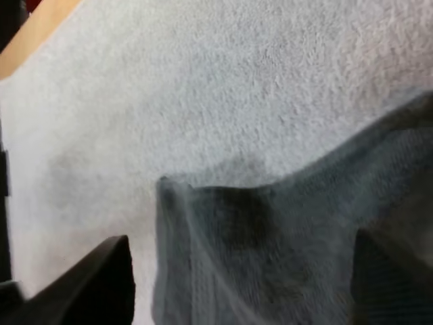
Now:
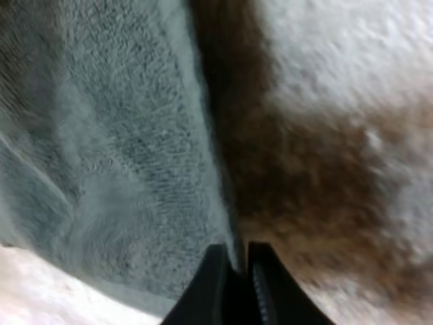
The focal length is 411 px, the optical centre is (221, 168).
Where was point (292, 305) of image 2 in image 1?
on the gripper
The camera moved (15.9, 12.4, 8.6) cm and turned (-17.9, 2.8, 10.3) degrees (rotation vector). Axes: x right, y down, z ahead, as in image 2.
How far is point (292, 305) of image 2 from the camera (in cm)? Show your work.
In image 1: it moves with the camera, so can't triangulate
Estimated depth: about 6.8 cm
